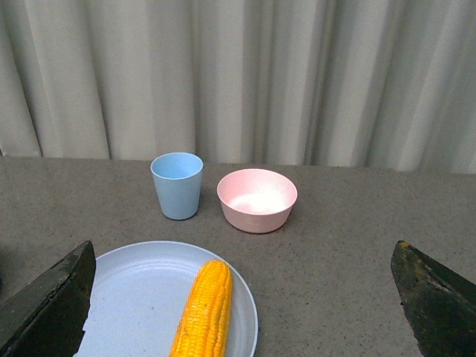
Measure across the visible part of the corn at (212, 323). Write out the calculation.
True size ≈ 4.8 cm
Opposite edges: (181, 319), (229, 326)
Size in pixels = √((229 − 181)² + (326 − 319)²) = 49 px
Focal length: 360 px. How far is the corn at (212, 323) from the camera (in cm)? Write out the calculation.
Distance from the camera = focal length × true size / size in pixels = 360 × 4.8 / 49 = 35.3 cm
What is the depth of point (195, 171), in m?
0.561
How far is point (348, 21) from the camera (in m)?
0.595
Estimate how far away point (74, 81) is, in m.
0.642
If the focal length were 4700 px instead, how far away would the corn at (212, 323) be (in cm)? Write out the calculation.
Distance from the camera = focal length × true size / size in pixels = 4700 × 4.8 / 49 = 460.4 cm
